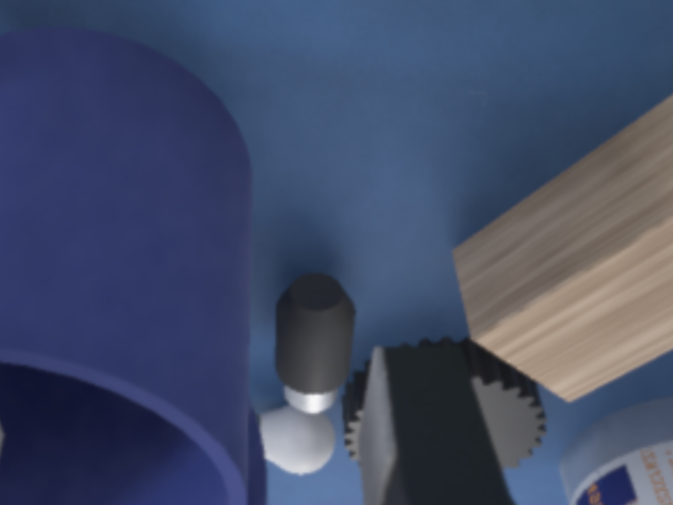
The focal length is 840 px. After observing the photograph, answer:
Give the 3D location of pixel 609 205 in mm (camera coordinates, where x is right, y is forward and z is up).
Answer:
(58, 190, 10)

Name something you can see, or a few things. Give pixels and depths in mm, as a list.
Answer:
- mug (63,267): 123 mm
- bulb (297,439): 249 mm
- plug (313,340): 213 mm

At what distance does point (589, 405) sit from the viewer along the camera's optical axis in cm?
27.3

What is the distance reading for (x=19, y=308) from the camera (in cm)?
11.4

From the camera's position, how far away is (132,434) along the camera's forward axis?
18.9 cm

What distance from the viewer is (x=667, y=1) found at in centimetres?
17.9

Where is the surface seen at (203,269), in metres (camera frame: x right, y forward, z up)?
(-0.024, 0.145, -0.003)

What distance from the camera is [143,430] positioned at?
18.9cm

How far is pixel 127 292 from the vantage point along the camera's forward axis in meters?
0.126

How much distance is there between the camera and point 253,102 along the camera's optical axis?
187 millimetres

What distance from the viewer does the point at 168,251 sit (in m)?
0.139
